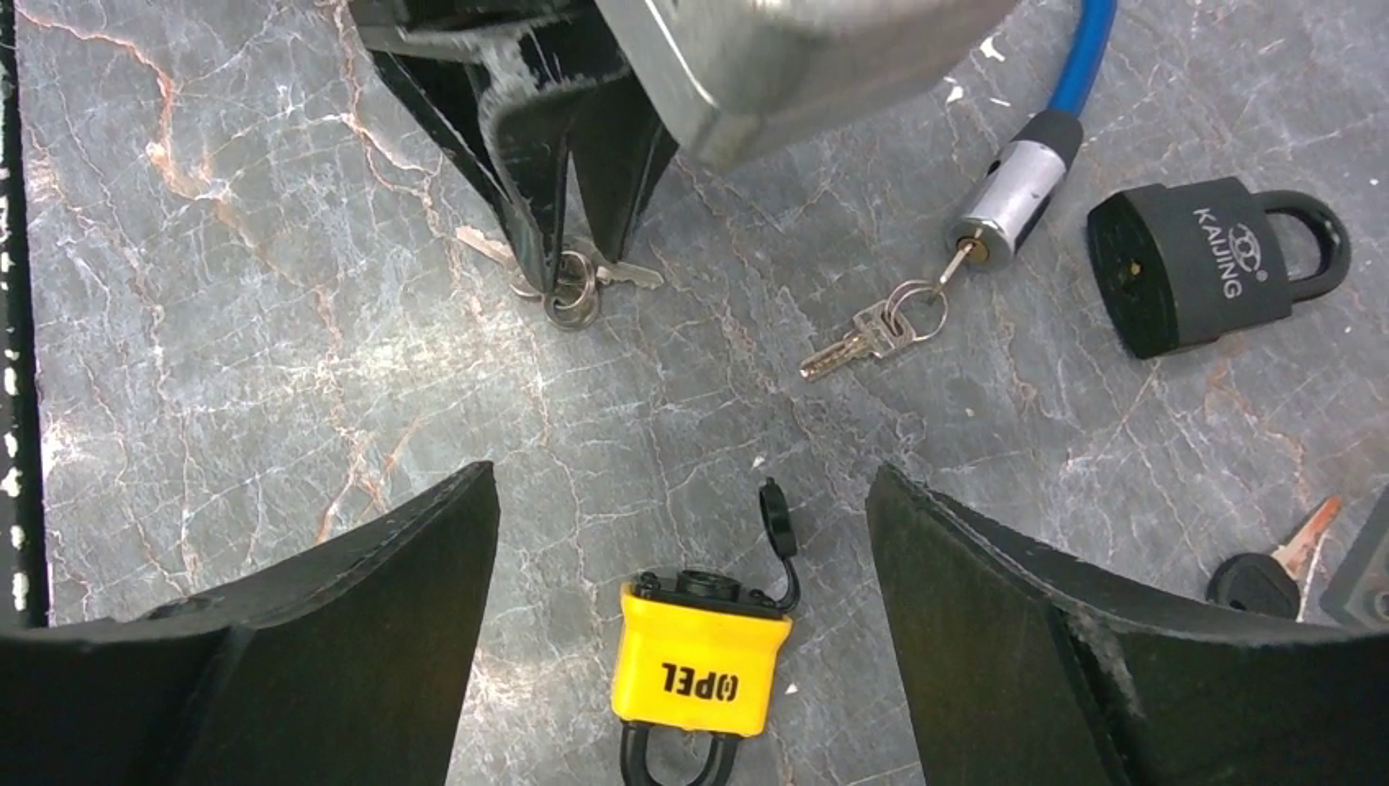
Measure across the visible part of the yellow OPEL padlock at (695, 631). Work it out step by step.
Physical span ≈ 4.5 cm
Edge pixels: (625, 625), (785, 639)
Apparent span = √((785 - 625)² + (639 - 625)²) = 161 px
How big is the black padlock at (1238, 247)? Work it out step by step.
Physical span ≈ 8.9 cm
Edge pixels: (1100, 284), (1341, 221)
Apparent span = √((1341 - 1100)² + (284 - 221)²) = 249 px
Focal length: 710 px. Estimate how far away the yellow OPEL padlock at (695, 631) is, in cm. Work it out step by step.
Distance = focal length × physical span / apparent span = 710 × 4.5 / 161 = 19.8 cm
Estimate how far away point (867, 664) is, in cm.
22.5
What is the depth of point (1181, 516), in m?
0.240
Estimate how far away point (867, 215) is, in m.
0.254
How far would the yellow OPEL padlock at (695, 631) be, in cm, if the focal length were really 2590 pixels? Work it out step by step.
Distance = focal length × physical span / apparent span = 2590 × 4.5 / 161 = 72.4 cm
